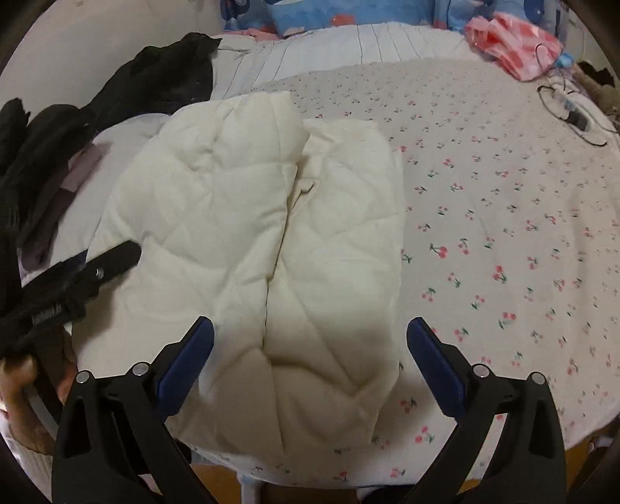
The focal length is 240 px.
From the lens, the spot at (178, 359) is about 7.5 cm away.
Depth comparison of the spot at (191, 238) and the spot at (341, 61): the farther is the spot at (341, 61).
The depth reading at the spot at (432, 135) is 28.2 cm.
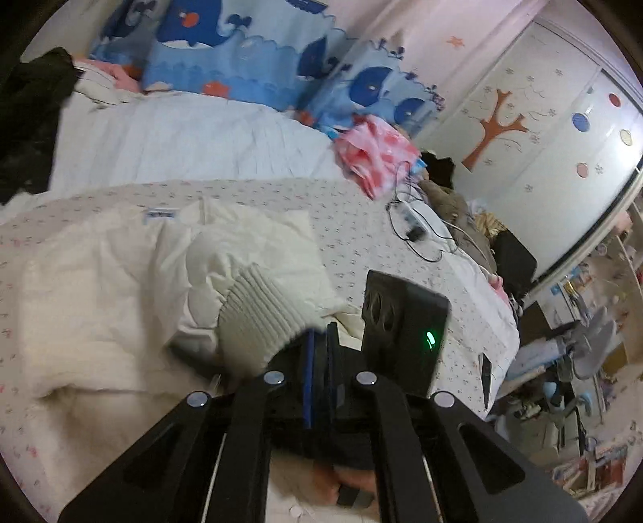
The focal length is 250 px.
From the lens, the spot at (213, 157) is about 48.7 cm away.
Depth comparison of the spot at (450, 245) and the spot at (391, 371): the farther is the spot at (450, 245).
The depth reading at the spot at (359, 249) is 56.1 cm.
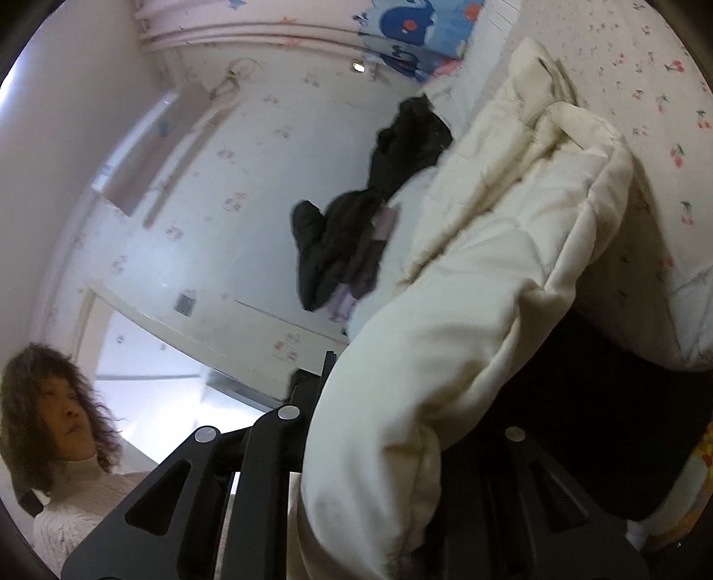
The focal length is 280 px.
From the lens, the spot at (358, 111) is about 143.1 cm away.
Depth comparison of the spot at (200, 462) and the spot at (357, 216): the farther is the spot at (357, 216).
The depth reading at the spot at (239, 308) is 111.1 cm.
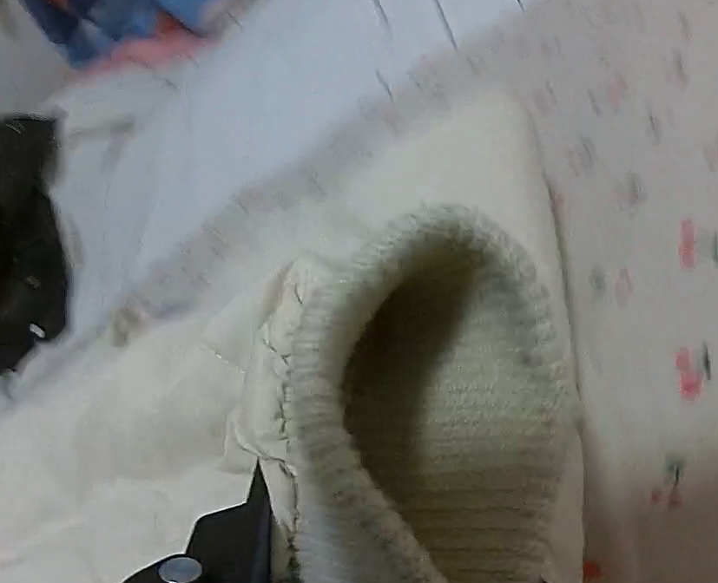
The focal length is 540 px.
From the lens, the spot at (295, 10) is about 50.3 cm away.
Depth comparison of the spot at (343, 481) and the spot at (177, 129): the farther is the spot at (177, 129).
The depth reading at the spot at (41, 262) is 55.2 cm.
